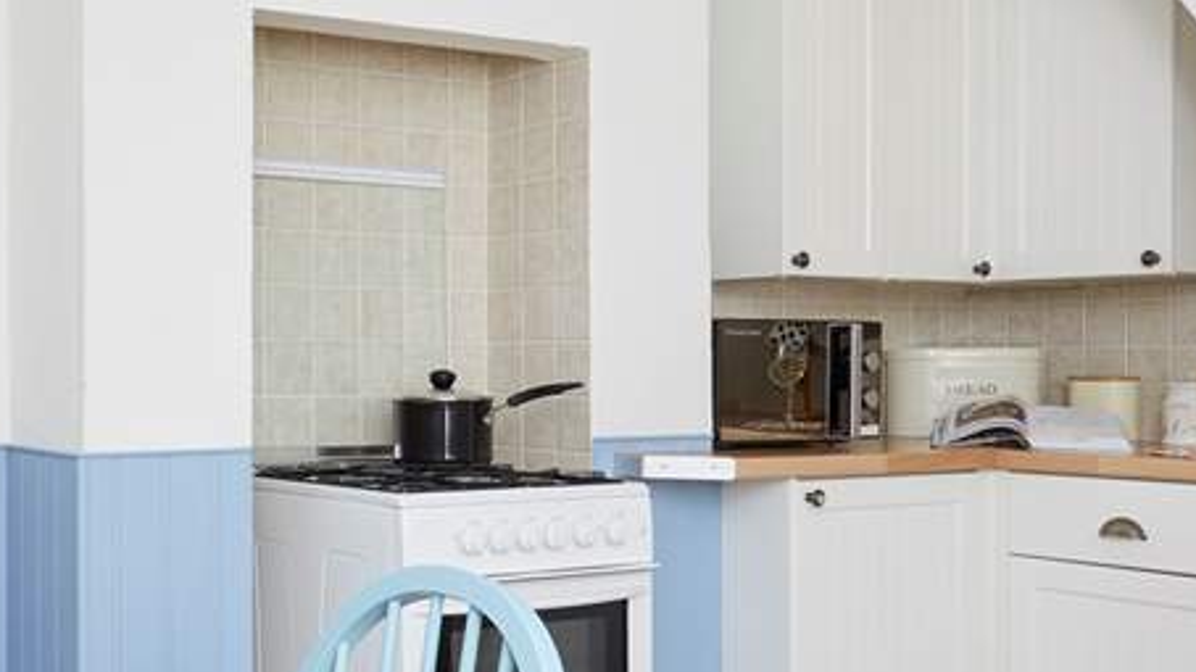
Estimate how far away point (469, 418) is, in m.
3.33
